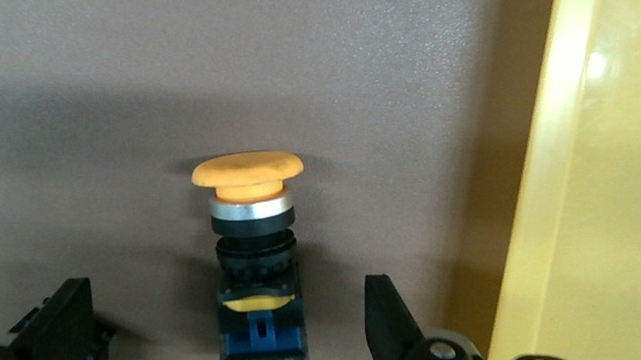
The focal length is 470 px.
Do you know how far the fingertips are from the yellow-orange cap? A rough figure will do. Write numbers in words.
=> Four centimetres.
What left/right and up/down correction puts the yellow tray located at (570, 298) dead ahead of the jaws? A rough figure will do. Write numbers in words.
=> Thirteen centimetres right, one centimetre down.
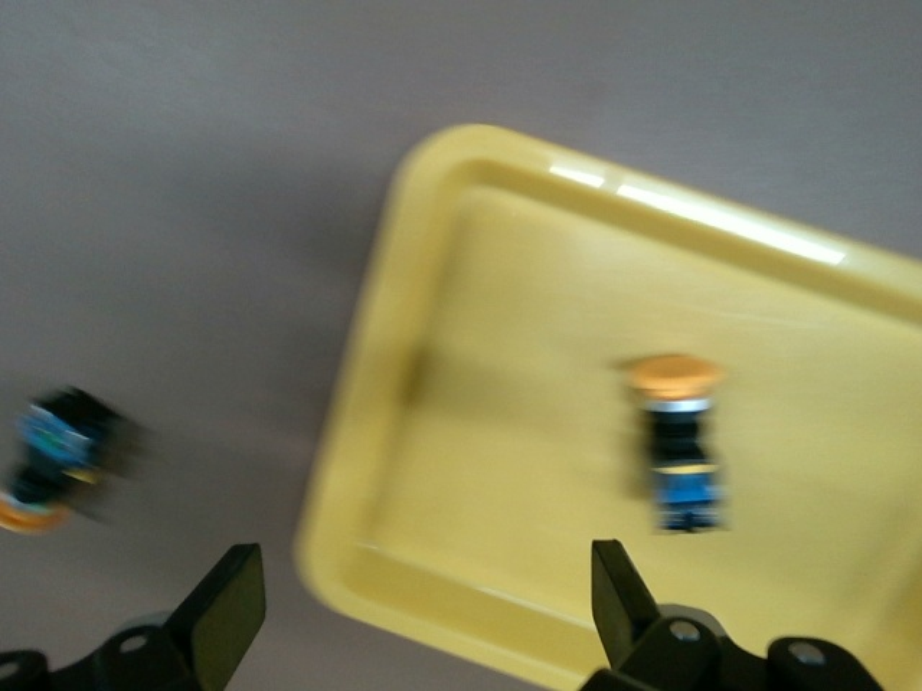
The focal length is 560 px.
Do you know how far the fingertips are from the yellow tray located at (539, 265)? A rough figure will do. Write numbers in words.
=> Sixteen centimetres.
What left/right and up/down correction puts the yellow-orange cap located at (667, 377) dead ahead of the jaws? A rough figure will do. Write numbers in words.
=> Eleven centimetres right, three centimetres up.
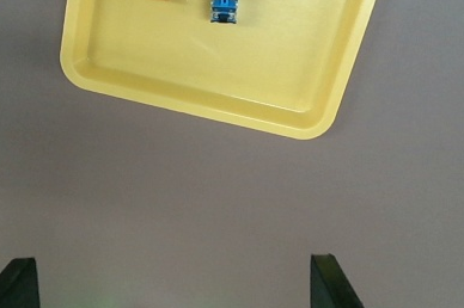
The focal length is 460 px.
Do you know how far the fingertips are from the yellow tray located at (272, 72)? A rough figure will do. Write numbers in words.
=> Forty-two centimetres.
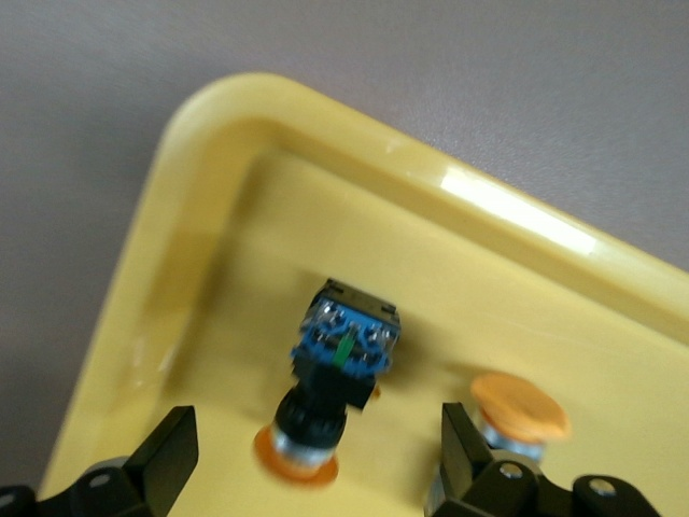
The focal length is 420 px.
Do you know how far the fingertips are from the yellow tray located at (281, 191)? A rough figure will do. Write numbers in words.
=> Nine centimetres.
